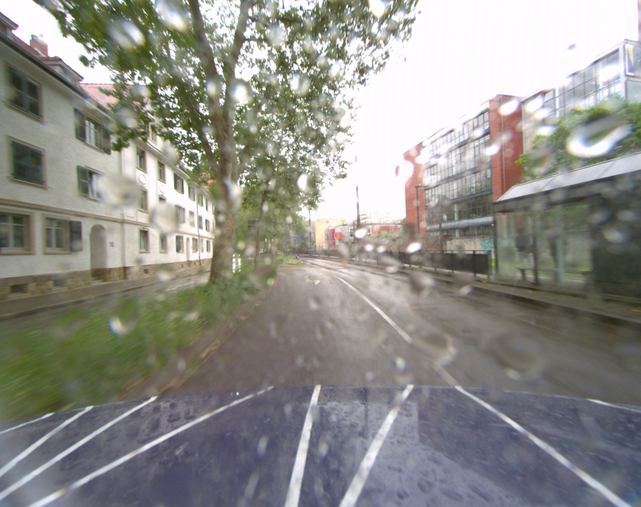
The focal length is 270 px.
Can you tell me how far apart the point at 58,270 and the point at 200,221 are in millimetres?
21870

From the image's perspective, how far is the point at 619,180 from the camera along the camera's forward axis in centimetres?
589

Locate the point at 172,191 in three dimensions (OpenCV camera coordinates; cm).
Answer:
(-1350, -565, 2477)

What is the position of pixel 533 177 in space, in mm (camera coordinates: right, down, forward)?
(20862, -7456, 26797)

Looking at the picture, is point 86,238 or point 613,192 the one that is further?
point 86,238

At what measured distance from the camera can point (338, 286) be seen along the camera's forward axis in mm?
11740

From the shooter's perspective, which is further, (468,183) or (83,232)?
(468,183)

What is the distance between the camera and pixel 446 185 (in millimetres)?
38647

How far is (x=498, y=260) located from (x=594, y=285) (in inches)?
107

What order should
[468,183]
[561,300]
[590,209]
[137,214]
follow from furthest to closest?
[468,183]
[137,214]
[561,300]
[590,209]

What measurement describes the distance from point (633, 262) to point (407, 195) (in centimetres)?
4447

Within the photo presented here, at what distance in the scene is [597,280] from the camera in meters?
6.21

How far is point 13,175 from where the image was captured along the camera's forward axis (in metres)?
10.8

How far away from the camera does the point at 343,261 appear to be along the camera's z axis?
29.2 meters

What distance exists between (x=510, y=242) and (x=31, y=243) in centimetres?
1848

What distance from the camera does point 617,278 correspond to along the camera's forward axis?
583 centimetres

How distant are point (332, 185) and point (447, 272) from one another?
8.00 meters

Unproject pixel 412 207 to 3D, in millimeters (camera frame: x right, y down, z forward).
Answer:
(15744, -7756, 46392)

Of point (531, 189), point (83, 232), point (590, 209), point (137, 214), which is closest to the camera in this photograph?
point (590, 209)

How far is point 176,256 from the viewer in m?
25.4

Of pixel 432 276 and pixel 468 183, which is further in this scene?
pixel 468 183

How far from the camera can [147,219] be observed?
20092mm

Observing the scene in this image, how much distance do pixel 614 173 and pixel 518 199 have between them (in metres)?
2.29
